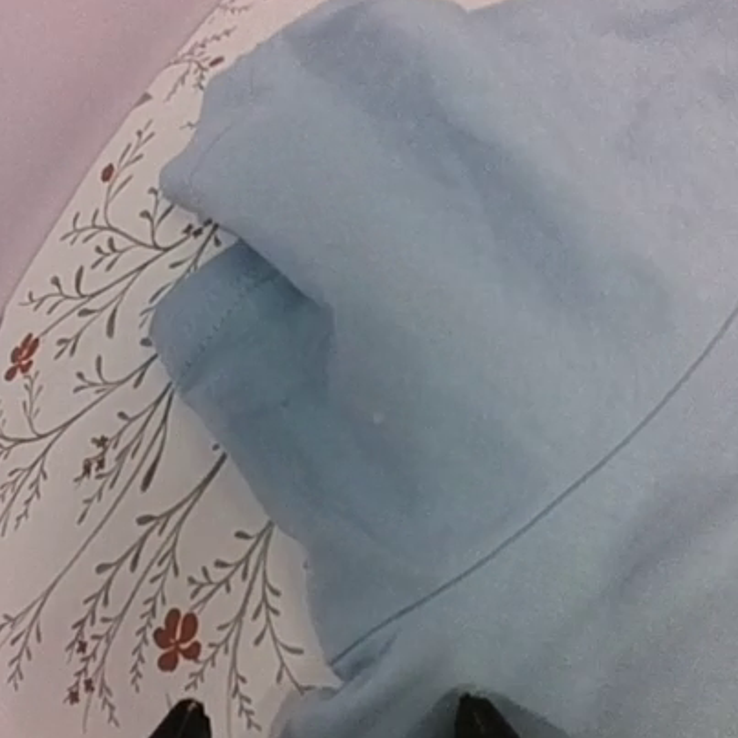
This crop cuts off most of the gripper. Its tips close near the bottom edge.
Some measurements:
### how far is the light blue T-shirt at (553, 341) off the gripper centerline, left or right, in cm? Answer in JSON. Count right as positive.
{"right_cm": 4.2}

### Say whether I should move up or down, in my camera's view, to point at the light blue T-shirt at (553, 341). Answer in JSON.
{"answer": "up"}

